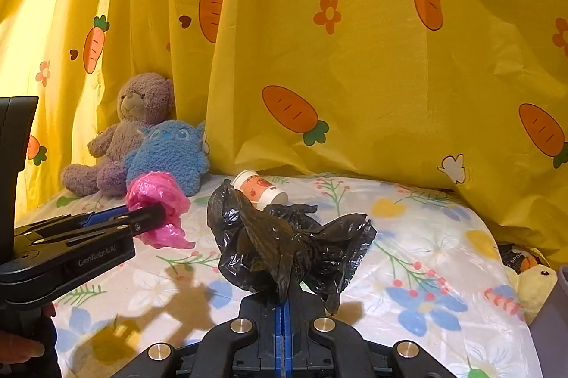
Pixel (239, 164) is 5.1 centimeters above the work surface.
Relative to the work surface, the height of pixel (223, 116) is 15.4 centimeters.
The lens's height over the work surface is 23.1 centimeters.
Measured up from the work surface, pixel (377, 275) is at 0.0 centimeters.
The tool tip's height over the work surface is 13.6 centimeters.
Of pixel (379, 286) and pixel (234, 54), pixel (234, 54) is higher.
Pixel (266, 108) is 15.7 centimeters above the work surface.
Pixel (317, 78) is 22.2 centimeters above the work surface.
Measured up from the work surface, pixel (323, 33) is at 32.2 centimeters.
